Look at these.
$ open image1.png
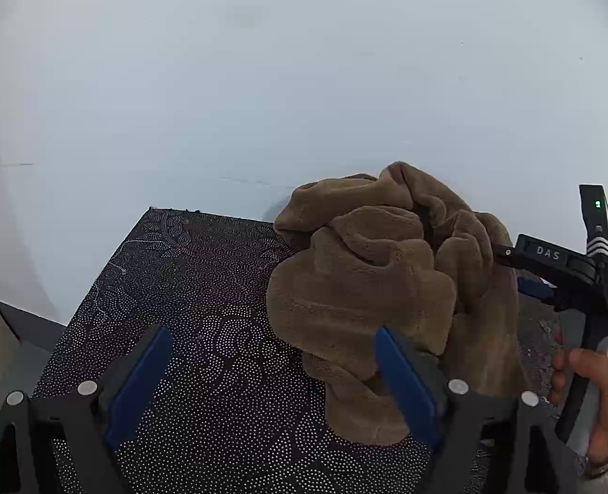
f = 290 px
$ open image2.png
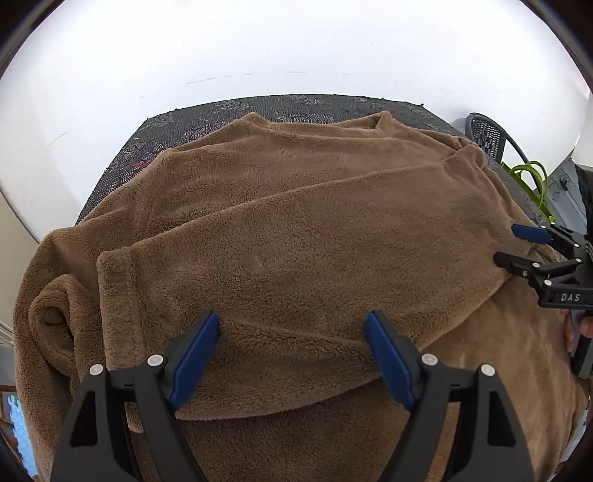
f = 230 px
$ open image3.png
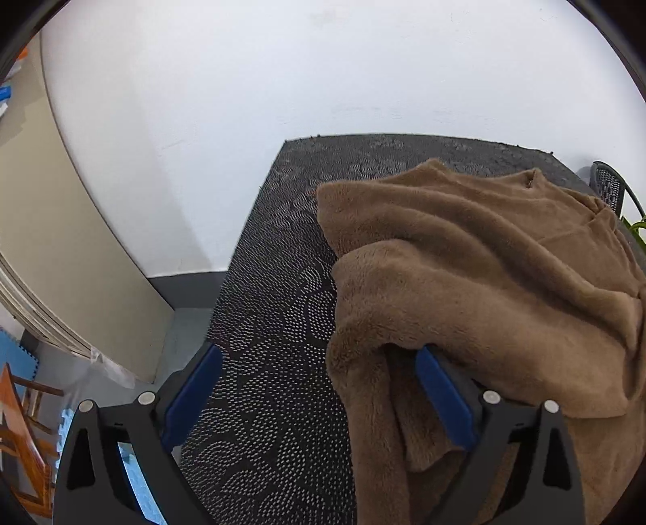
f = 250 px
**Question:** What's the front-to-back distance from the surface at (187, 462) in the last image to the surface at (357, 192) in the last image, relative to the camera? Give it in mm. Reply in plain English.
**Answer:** Taking the surface at (187, 462) in the last image as the reference, the surface at (357, 192) in the last image is farther away by 70 millimeters.

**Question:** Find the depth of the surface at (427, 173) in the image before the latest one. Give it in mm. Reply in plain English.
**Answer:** The estimated depth of the surface at (427, 173) in the image before the latest one from the camera is 202 millimeters.

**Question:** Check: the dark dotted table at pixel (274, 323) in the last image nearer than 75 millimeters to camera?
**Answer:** no

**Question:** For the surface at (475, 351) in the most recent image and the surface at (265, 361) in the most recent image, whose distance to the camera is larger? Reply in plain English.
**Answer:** Looking at the surface at (475, 351) in the most recent image and the surface at (265, 361) in the most recent image, the one further back is the surface at (265, 361) in the most recent image.

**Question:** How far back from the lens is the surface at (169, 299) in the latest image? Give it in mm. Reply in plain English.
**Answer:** The camera's distance to the surface at (169, 299) in the latest image comes out to 1010 millimeters.

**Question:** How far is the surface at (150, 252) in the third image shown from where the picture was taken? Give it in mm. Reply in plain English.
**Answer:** Looking through the camera, the surface at (150, 252) in the third image shown is about 784 millimeters away.

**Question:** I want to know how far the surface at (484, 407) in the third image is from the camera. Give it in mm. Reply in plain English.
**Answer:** The camera is separated from the surface at (484, 407) in the third image by 58 millimeters.

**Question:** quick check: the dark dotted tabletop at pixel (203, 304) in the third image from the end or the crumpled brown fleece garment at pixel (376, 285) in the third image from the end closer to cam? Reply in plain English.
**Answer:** Of the dark dotted tabletop at pixel (203, 304) in the third image from the end and the crumpled brown fleece garment at pixel (376, 285) in the third image from the end, the camera is closer to the crumpled brown fleece garment.

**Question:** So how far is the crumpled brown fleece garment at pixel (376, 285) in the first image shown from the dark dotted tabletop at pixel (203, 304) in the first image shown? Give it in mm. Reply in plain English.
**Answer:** The estimated distance from the dark dotted tabletop at pixel (203, 304) in the first image shown to the crumpled brown fleece garment at pixel (376, 285) in the first image shown is 159 millimeters.

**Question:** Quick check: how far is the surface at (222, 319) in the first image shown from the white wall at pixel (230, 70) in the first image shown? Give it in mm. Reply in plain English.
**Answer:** The direct distance between the surface at (222, 319) in the first image shown and the white wall at pixel (230, 70) in the first image shown works out to 268 millimeters.

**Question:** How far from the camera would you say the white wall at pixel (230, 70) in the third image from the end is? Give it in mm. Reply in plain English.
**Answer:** The white wall at pixel (230, 70) in the third image from the end lies at roughly 276 millimeters from the camera.

